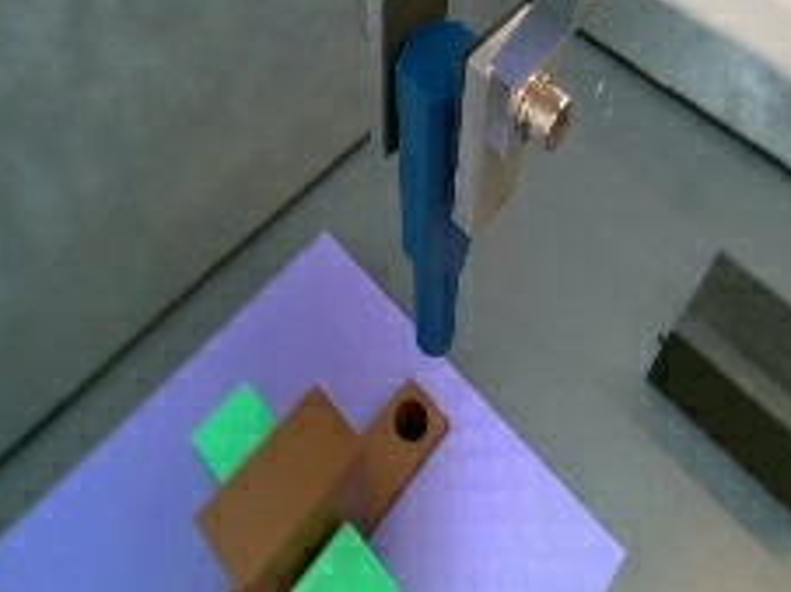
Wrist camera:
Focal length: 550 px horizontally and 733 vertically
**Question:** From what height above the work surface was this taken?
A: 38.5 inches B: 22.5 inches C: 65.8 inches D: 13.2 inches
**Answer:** D: 13.2 inches

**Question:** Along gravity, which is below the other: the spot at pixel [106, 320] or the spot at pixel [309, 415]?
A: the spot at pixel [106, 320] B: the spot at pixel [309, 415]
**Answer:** A: the spot at pixel [106, 320]

